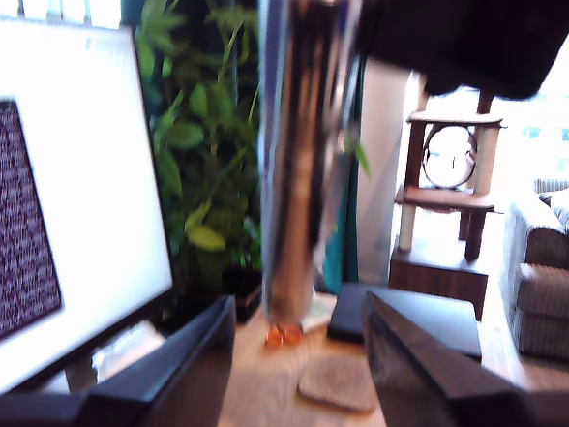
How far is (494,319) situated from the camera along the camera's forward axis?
7.222ft

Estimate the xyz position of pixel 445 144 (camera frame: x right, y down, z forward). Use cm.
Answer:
(83.2, -35.6, 226.5)

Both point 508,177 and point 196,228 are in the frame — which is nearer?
point 196,228

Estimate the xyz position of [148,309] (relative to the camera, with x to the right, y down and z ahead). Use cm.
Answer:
(-16.6, 11.7, 53.7)

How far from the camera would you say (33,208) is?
0.397 metres

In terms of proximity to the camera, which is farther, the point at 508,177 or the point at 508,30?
the point at 508,177

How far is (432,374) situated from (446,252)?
245.4cm

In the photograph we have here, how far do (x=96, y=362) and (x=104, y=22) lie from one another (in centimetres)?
38.8

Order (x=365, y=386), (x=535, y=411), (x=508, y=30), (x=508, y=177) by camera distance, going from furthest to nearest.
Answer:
(x=508, y=177) → (x=365, y=386) → (x=508, y=30) → (x=535, y=411)

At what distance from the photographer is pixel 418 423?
3.56 inches

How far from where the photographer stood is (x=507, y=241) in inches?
93.50

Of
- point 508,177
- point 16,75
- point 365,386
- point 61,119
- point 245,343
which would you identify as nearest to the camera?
point 16,75

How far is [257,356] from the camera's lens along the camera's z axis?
2.095ft

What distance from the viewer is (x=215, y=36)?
70.5 centimetres

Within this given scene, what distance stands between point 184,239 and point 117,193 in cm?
19.3

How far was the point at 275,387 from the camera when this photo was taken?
576mm

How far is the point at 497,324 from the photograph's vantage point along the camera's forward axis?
2.147 metres

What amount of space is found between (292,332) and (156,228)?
0.282m

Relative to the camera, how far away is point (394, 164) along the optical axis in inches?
88.54

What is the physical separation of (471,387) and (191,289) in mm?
662

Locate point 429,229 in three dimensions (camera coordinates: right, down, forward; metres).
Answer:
(0.831, 0.095, 2.513)

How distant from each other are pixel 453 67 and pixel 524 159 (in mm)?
2981

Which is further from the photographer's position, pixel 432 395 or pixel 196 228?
pixel 196 228
